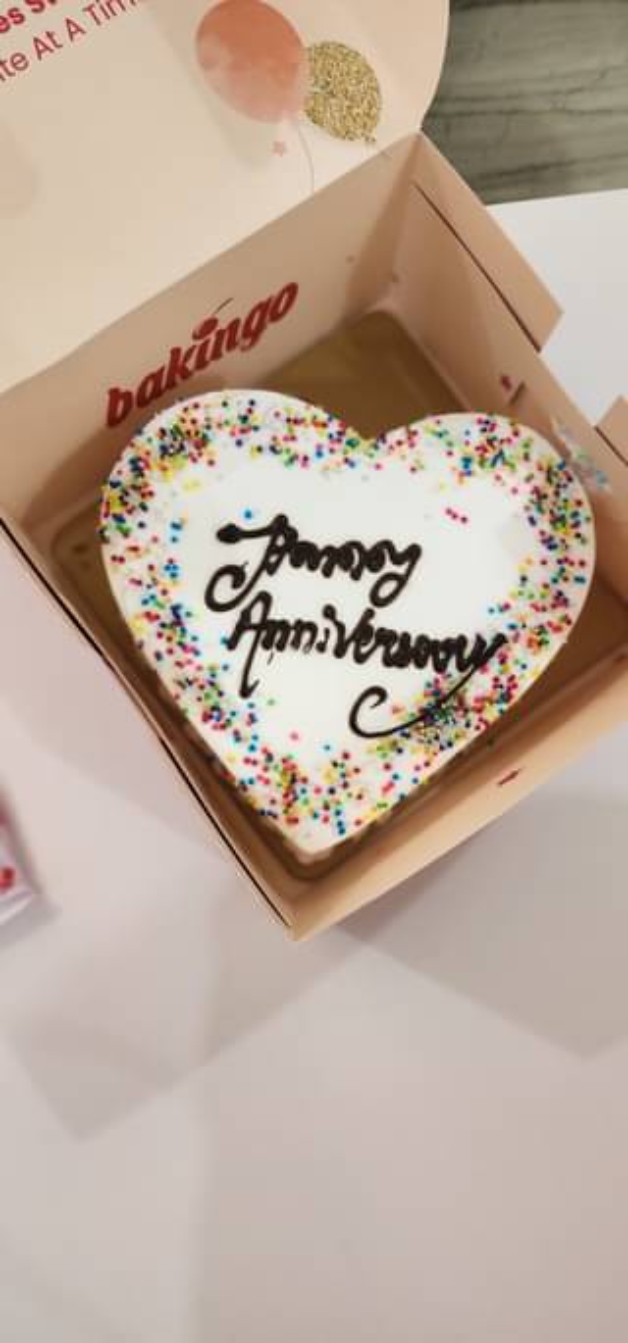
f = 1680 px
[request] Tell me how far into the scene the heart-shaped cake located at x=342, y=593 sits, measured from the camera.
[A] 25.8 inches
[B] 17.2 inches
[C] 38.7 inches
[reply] [A]
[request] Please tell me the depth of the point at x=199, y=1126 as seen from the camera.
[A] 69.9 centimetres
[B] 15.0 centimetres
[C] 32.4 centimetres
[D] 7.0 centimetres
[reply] [A]
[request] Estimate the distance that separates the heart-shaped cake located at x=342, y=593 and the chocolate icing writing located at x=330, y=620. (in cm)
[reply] 1.2 centimetres
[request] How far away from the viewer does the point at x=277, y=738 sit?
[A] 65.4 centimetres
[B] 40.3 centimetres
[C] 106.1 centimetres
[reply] [A]
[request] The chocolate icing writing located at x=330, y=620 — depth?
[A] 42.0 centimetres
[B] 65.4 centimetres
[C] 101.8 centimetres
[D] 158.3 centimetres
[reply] [B]
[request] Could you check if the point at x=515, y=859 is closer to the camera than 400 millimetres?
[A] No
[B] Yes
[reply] [A]
